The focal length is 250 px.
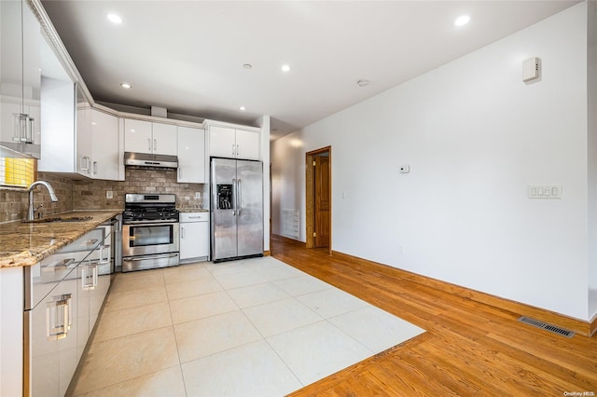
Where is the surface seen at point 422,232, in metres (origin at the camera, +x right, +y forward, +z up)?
(1.60, 3.27, -0.44)

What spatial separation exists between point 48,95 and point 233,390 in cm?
305

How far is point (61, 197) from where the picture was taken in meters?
3.17

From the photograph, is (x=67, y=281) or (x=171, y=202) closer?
(x=67, y=281)

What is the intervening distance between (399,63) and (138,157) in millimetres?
3911

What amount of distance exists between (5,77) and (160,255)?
10.1ft

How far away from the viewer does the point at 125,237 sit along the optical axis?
12.1 ft

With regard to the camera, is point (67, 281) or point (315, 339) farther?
point (315, 339)

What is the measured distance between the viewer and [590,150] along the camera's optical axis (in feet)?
7.07

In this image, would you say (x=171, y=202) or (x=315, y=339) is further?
(x=171, y=202)

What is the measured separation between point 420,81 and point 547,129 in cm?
151

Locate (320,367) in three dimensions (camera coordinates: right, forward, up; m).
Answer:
(0.14, 1.66, -1.11)

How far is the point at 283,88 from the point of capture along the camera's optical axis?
3668 millimetres

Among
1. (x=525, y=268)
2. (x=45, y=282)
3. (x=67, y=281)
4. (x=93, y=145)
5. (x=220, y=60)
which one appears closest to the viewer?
(x=45, y=282)

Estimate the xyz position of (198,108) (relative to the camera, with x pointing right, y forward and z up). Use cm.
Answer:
(-176, 446, 158)

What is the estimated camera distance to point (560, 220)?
2211mm

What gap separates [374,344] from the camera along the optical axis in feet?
6.32

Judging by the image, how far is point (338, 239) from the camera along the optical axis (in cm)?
473

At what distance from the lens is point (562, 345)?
193 centimetres

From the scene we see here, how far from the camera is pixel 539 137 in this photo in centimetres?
232

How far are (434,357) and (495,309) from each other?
1.26 metres

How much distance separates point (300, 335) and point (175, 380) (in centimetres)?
92

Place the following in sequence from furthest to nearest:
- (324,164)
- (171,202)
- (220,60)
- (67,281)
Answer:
1. (324,164)
2. (171,202)
3. (220,60)
4. (67,281)
